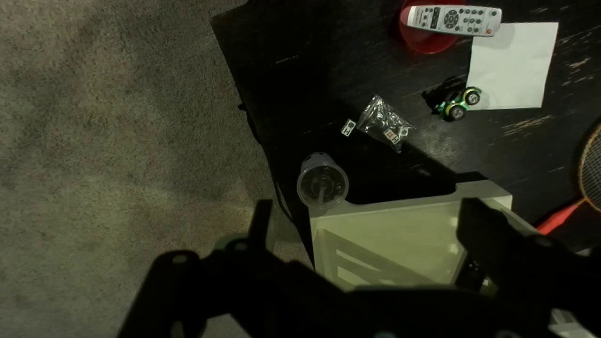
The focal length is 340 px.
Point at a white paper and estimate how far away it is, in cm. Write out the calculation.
Position in the image: (513, 65)
Edge pixels: (512, 23), (513, 108)
Size in pixels = sqrt((513 - 512)^2 + (108 - 23)^2) = 85 px
Actual size: about 17.0 cm
Depth = focal length * actual size / size in pixels = 340 * 17.0 / 85 = 68.0 cm
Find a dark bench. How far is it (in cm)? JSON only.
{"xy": [301, 71], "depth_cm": 68.5}
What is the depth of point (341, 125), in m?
0.725
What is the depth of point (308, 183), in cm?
60.2
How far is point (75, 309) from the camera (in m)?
1.405
